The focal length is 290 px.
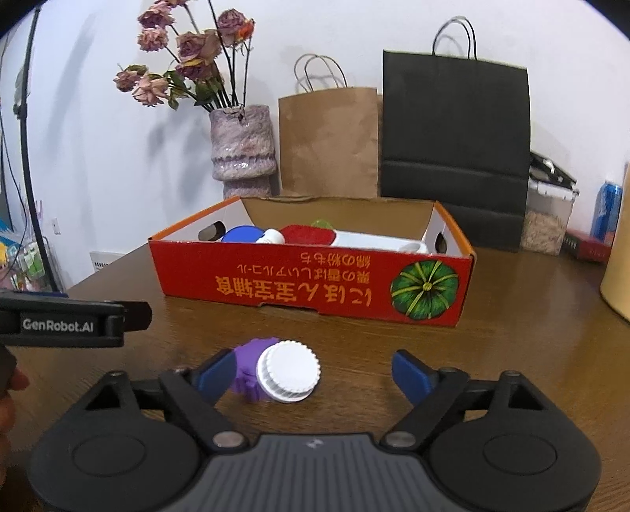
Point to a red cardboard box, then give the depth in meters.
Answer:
[299,284], 0.261 meters

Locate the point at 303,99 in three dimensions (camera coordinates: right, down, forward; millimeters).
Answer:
(-25, -357, 482)

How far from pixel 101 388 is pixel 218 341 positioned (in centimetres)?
17.5

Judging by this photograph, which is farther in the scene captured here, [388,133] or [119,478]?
[388,133]

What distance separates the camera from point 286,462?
49mm

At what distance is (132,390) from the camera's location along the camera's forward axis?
7.0 cm

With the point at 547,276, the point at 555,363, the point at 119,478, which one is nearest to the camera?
the point at 119,478

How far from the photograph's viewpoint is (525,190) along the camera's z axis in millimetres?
368

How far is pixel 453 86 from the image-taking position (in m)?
0.345

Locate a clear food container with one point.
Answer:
(545, 221)

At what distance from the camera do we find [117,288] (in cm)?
33.5

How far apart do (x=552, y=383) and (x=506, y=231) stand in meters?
0.319

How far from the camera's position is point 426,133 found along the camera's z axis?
0.395 metres

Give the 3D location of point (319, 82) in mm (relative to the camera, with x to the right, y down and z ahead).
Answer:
(7, -413, 495)

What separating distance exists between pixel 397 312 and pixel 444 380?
0.558ft

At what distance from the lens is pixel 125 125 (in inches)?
26.44

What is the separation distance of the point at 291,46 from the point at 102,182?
0.813 metres

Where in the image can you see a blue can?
(608, 213)

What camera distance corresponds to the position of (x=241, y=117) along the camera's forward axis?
17.93 inches
